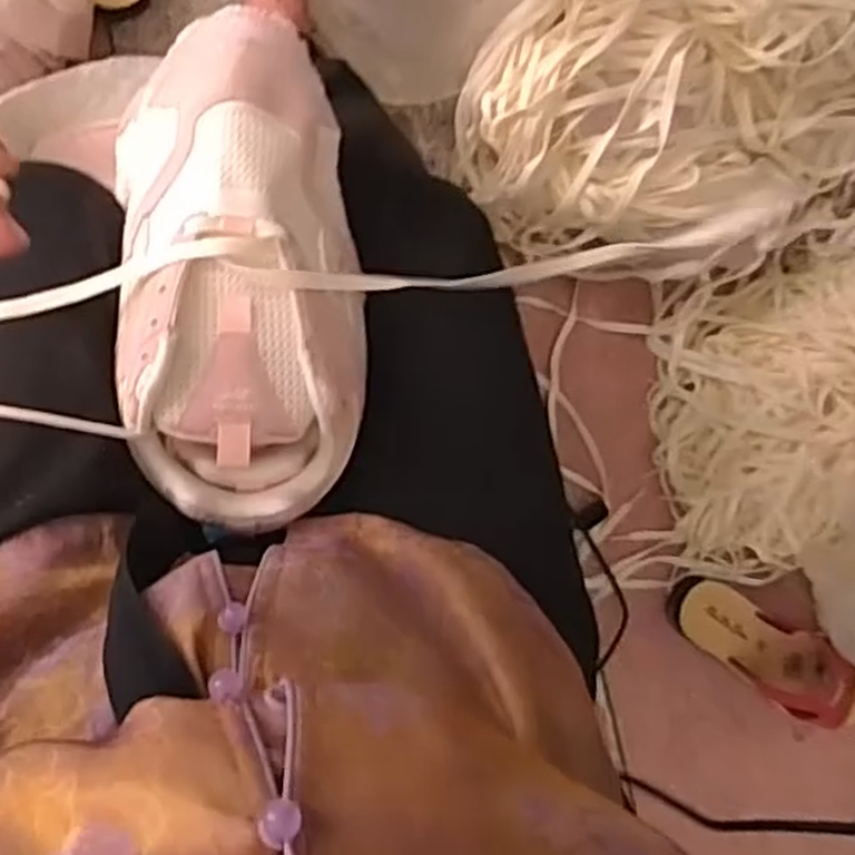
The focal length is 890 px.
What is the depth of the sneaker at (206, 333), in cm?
47.3
